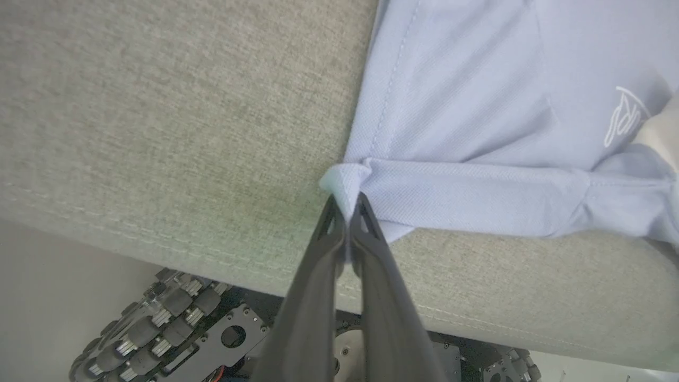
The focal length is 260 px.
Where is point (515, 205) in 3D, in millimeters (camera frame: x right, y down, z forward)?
(90, 12, 130)

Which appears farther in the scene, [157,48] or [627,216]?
[627,216]

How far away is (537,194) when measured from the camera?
131 millimetres

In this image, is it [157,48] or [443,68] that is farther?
[443,68]

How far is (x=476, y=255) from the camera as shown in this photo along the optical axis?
0.14 m

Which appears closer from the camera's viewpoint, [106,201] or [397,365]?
[397,365]

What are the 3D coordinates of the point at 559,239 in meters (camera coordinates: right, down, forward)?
(0.127, 0.033, 0.146)

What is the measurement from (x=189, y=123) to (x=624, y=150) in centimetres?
23.4

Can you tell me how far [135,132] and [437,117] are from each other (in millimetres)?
116

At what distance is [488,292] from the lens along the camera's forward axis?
144mm

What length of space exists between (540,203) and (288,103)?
135 millimetres

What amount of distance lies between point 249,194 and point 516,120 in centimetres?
12.9

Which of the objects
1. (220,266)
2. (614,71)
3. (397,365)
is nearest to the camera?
(397,365)

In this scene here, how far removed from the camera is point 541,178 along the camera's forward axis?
12.9cm

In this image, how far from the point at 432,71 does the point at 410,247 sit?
80mm

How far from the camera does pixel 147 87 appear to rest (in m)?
0.09

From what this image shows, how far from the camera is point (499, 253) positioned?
138 millimetres

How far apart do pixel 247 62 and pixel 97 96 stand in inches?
2.01

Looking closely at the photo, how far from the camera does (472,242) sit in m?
0.13

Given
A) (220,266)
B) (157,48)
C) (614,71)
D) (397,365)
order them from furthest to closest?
(614,71) → (220,266) → (157,48) → (397,365)

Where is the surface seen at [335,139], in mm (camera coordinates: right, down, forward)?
(-1, -18, 104)

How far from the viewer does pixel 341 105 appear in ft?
0.34

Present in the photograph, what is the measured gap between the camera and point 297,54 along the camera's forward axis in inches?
3.76
